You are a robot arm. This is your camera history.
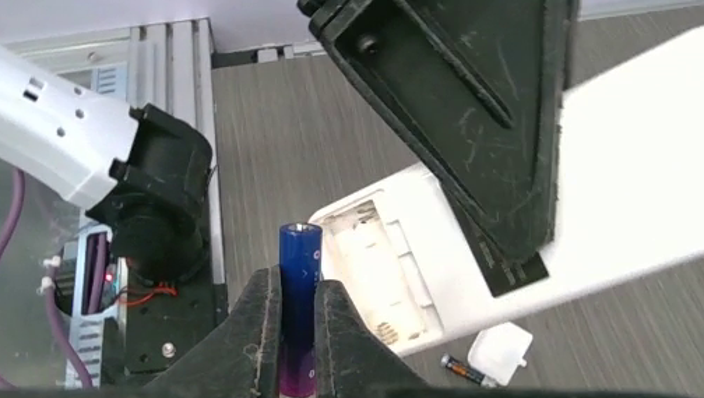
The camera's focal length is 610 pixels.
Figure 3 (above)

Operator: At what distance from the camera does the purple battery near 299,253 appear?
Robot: Roughly 13.4cm.
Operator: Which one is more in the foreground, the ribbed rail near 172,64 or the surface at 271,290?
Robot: The surface at 271,290 is in front.
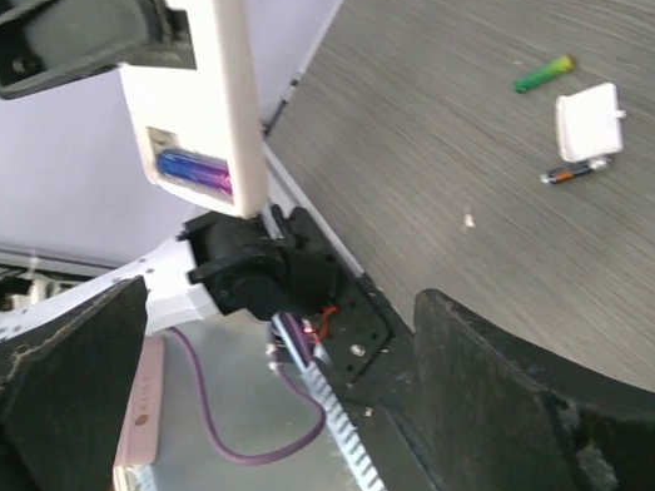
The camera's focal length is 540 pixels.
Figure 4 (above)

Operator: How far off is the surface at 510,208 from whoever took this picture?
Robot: 40.8cm from the camera.
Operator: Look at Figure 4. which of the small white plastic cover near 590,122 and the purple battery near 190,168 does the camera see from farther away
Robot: Probably the small white plastic cover.
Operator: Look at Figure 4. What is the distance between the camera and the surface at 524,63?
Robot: Its depth is about 42.0cm.
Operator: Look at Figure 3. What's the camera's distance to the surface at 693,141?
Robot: 15.6cm or so.
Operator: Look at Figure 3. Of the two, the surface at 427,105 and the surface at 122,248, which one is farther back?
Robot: The surface at 122,248, it's more distant.
